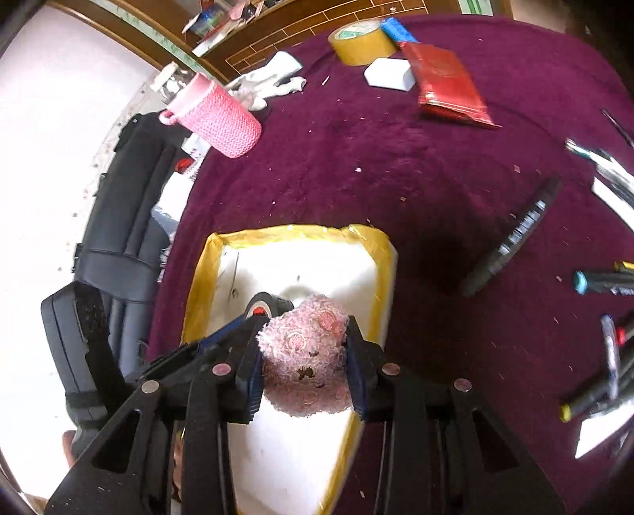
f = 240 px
For the log: distance between the point at (472, 326) and the point at (342, 155)? Use metres. Just the number.
Answer:
0.207
At which pixel can you see a pink plush toy, and how far away, in metres?
Answer:
(307, 357), 0.093 m
Guess how far the red packet is from the lens. Use metres. Just the number.
Answer:
0.167
I'd like the distance from the camera to the point at (378, 233). Use metres. Just the number.
Answer:
0.149
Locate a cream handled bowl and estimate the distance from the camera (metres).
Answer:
Cream handled bowl not visible
